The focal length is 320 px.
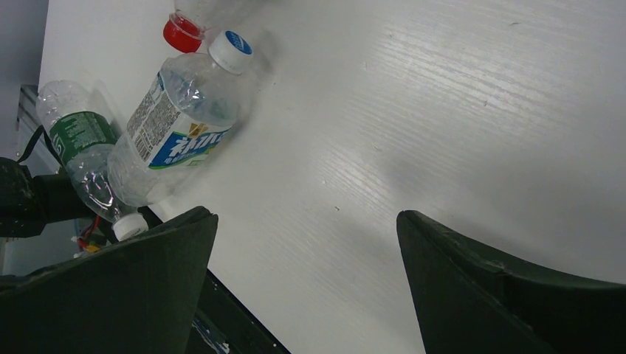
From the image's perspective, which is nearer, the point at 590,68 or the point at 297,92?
the point at 590,68

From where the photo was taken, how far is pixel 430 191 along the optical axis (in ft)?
0.701

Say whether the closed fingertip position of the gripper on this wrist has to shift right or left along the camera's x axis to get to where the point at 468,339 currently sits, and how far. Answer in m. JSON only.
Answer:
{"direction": "right", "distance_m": 0.044}

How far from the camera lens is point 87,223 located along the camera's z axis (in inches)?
17.94

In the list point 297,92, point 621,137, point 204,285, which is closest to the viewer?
point 621,137

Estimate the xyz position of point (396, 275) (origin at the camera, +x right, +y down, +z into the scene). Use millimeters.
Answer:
(62, 72, 230)

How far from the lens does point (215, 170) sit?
322 millimetres

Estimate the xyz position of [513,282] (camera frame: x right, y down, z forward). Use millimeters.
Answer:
(43, 23, 67)

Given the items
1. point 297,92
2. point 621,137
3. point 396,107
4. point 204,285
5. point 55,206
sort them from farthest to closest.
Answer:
point 55,206 → point 204,285 → point 297,92 → point 396,107 → point 621,137

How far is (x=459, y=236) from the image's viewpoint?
0.354 ft

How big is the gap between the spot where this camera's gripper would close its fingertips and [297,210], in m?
0.124

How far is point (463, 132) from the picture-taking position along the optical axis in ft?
0.656

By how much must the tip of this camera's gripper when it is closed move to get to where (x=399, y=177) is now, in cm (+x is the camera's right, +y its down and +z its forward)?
(6.5, -1.7, 7.5)

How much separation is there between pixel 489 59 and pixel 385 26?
72mm

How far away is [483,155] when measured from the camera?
0.195 meters

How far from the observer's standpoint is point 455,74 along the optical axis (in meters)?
0.200

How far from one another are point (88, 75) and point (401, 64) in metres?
0.442

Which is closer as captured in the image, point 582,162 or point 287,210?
point 582,162

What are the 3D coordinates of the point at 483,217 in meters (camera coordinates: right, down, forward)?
(0.108, 0.026, 0.198)

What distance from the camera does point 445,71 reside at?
20.3 centimetres

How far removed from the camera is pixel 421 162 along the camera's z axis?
0.706ft

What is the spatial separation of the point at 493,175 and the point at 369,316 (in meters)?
0.137

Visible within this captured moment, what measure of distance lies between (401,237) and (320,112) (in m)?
0.138

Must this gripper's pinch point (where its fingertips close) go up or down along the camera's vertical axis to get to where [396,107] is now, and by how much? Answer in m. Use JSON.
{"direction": "up", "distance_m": 0.066}

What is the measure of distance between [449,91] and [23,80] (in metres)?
0.709

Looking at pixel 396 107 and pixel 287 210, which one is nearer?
pixel 396 107

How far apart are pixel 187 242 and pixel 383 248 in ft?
0.511
